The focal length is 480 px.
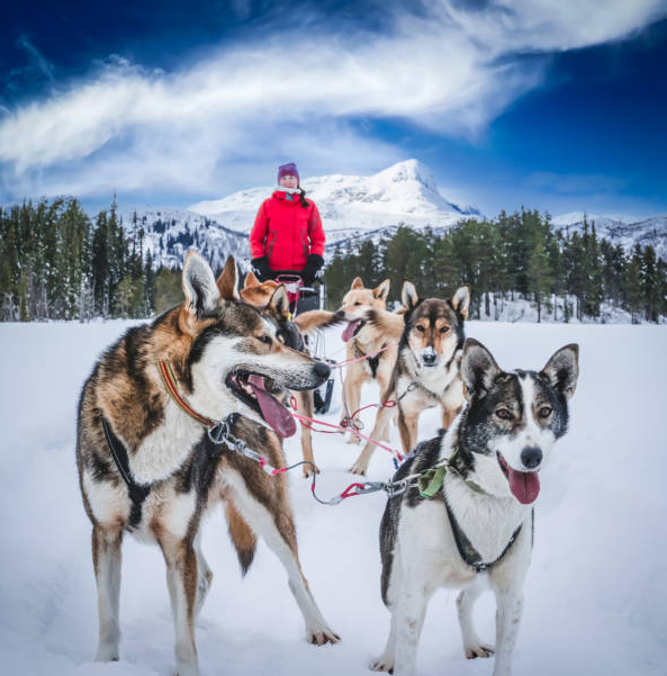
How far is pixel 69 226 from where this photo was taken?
51628mm

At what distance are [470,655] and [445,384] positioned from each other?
2.17 meters

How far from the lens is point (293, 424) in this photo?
7.04ft

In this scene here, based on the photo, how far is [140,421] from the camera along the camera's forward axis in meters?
2.00

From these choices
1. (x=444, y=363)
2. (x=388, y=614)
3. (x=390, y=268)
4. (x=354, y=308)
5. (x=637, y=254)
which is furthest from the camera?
(x=637, y=254)

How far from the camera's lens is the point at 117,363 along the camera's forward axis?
6.90ft

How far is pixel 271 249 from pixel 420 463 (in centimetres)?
400

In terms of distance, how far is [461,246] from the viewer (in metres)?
45.3

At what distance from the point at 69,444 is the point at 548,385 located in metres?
4.11

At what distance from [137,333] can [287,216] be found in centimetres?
375

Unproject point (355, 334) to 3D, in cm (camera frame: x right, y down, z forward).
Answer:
(27, -4, 566)

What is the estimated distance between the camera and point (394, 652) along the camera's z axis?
7.29 ft

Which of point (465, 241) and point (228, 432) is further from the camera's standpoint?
point (465, 241)

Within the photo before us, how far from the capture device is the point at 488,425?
1.98m

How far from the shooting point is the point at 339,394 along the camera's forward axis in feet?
28.3

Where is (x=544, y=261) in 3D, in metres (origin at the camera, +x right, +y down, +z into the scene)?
(20.52, -7.43, 46.51)

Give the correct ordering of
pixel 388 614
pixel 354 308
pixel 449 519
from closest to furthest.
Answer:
pixel 449 519 < pixel 388 614 < pixel 354 308

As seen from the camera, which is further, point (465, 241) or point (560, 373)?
point (465, 241)

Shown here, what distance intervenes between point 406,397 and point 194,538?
8.41ft

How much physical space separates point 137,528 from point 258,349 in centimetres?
89

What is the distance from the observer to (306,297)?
6.32m

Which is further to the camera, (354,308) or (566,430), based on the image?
(354,308)

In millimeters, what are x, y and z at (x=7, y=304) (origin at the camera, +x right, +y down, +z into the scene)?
(-31152, -3224, 45556)
